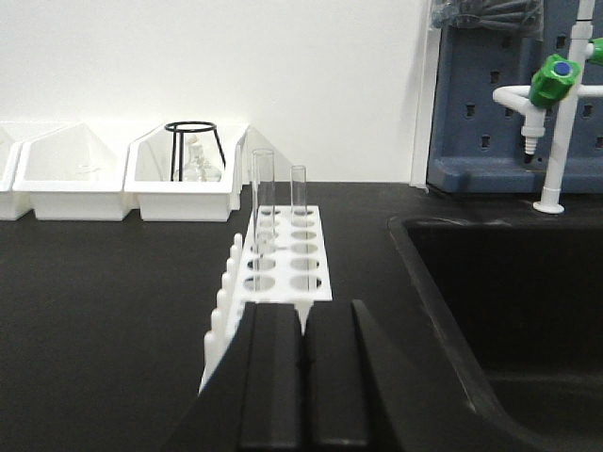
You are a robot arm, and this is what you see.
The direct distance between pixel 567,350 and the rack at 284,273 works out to six hundred thirty-one millimetres.
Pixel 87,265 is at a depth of five hundred seventy-three millimetres.
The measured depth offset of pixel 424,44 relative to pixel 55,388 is four hundred forty-eight millimetres.
